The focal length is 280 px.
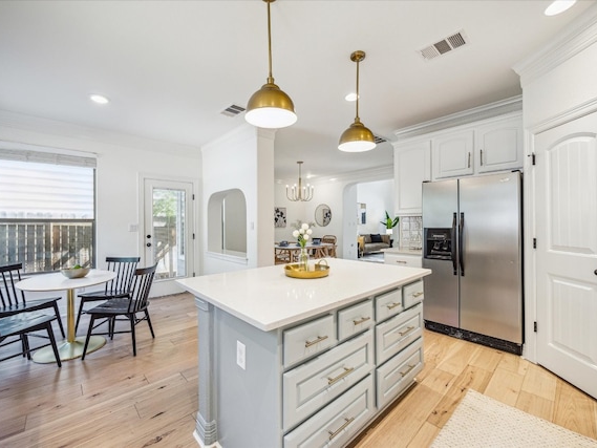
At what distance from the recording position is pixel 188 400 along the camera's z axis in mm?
2041

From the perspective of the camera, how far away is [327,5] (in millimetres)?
1782

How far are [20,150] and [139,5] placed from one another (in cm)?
315

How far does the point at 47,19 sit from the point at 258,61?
1.44m

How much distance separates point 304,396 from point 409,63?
2.63 metres

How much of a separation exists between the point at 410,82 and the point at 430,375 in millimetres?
2691

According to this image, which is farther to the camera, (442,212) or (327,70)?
(442,212)

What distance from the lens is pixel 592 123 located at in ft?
6.25

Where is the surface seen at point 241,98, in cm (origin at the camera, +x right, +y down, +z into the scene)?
(-62, -138, 307)

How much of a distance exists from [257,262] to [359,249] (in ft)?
20.8

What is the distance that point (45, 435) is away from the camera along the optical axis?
5.63 feet

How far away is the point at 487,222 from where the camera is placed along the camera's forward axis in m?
2.74

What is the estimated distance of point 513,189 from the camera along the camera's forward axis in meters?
2.56

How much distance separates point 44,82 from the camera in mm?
2776

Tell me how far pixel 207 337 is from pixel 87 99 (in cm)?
313

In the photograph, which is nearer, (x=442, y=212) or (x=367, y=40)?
(x=367, y=40)

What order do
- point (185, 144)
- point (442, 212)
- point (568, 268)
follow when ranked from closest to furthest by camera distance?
point (568, 268) < point (442, 212) < point (185, 144)

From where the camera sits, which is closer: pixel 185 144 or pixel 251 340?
pixel 251 340

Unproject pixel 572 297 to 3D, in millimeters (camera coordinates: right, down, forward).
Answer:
(2088, 560, 2079)

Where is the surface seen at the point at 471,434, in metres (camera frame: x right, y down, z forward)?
(1.03, 1.26, 1.64)

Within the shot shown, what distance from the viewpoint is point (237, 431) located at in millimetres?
1439

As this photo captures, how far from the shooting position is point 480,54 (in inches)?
89.3

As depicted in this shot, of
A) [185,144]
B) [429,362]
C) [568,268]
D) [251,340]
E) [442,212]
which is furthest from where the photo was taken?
[185,144]
